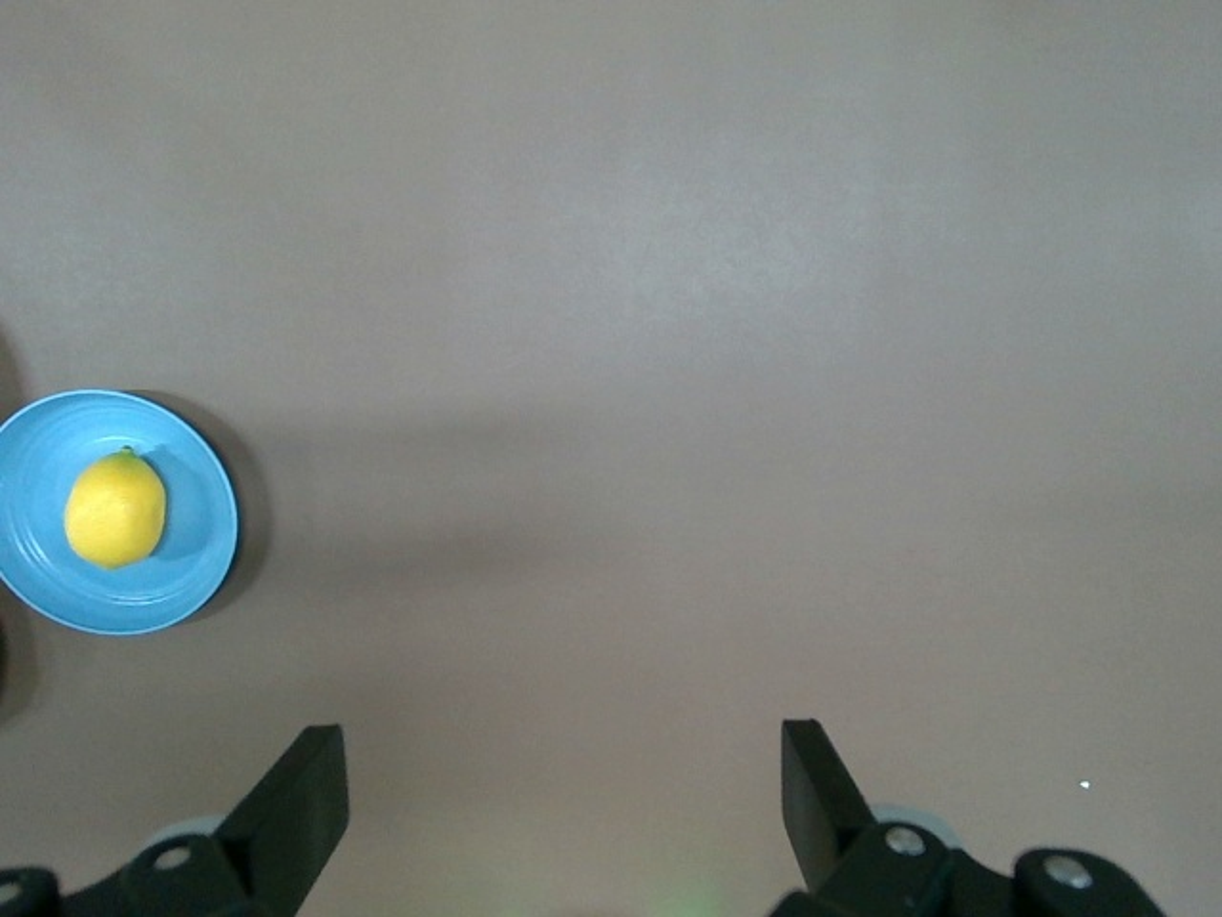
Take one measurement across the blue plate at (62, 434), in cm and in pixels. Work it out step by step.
Physical size ≈ 19.9 cm
Endpoints: (119, 392), (119, 633)
Size in pixels = 633 - 392 = 241 px
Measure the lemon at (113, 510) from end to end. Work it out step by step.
Physical size ≈ 7.8 cm
Endpoints: (91, 465), (138, 559)
Size in pixels = √((138 - 91)² + (559 - 465)²) = 105 px
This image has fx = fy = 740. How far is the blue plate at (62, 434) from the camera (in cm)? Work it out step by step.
Depth = focal length × physical size / size in pixels = 740 × 19.9 / 241 = 61.1 cm
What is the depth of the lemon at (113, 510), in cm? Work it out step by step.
Depth = focal length × physical size / size in pixels = 740 × 7.8 / 105 = 55.0 cm
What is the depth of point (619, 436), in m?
0.606
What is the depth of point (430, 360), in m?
0.588
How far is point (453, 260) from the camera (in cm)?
57.4
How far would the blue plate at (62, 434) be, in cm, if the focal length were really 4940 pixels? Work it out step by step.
Depth = focal length × physical size / size in pixels = 4940 × 19.9 / 241 = 407.9 cm
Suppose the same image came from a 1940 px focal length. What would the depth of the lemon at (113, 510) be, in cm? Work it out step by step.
Depth = focal length × physical size / size in pixels = 1940 × 7.8 / 105 = 144.1 cm
